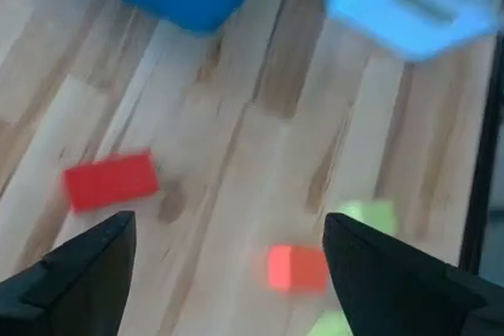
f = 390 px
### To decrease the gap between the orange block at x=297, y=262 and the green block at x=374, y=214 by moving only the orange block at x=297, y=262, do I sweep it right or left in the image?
right

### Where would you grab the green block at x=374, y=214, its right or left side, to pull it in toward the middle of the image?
left

